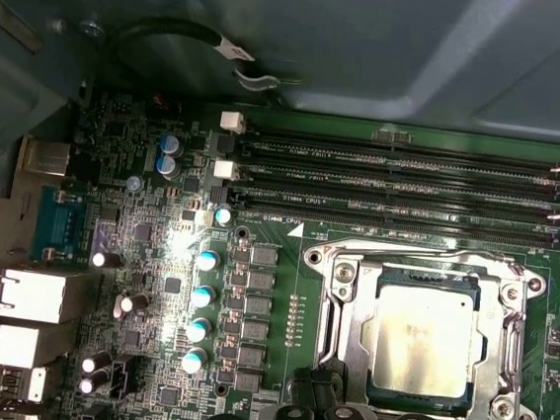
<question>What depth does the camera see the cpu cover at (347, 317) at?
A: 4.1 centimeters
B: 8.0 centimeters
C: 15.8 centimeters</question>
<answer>C</answer>
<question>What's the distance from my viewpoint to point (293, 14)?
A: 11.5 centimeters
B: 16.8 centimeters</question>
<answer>A</answer>
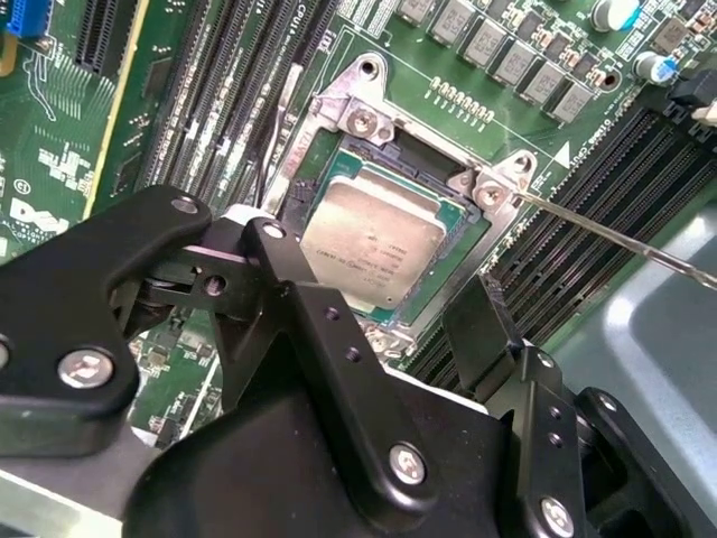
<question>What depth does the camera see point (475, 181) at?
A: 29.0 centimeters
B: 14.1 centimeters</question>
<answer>B</answer>
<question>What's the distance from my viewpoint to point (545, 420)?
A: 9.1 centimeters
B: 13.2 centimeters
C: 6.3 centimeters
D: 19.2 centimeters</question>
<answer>A</answer>
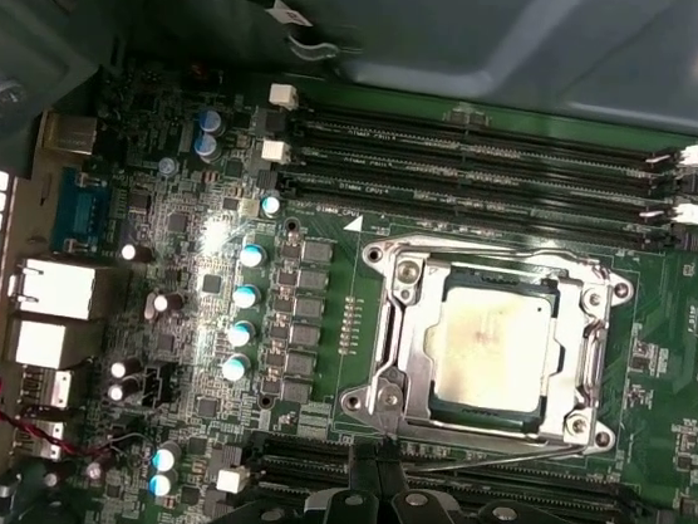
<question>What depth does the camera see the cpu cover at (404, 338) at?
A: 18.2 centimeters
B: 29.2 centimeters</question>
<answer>A</answer>
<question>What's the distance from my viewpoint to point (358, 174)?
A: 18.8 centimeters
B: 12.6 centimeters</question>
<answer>A</answer>
